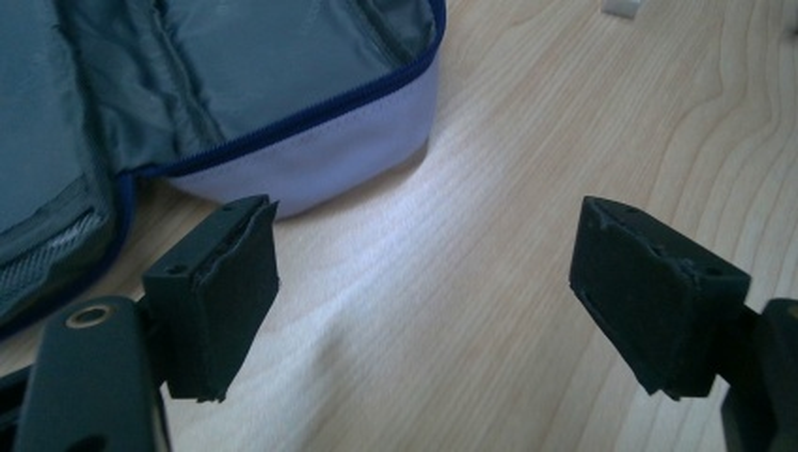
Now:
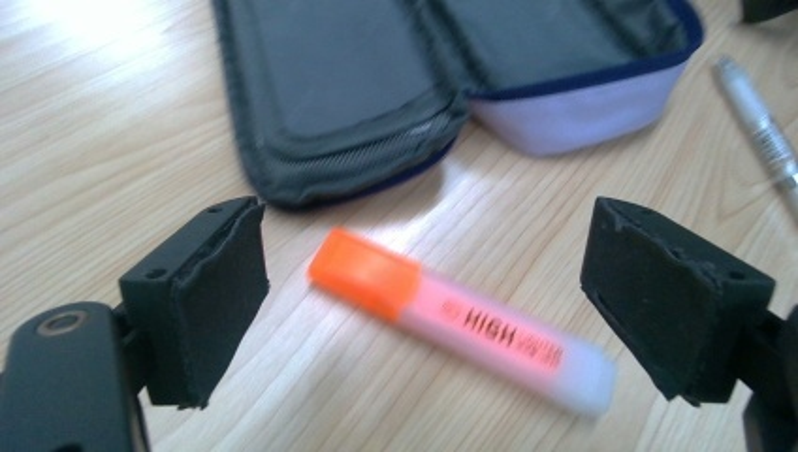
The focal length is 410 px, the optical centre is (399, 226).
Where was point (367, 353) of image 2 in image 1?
out of view
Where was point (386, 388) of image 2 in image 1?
out of view
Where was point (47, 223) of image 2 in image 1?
out of view
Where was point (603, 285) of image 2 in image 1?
on the gripper
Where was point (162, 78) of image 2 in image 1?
out of view
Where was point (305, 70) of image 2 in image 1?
out of view
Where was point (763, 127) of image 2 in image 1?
out of view
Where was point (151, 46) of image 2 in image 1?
out of view
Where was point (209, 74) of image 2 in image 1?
out of view
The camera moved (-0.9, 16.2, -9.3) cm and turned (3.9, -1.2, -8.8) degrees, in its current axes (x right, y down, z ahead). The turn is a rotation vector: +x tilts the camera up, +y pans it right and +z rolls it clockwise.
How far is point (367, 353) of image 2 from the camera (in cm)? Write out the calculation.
Match in image 1: out of view, so can't triangulate
Depth ~ 15.6 cm
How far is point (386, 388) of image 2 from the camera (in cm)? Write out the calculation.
Match in image 1: out of view, so can't triangulate
Depth ~ 15.1 cm
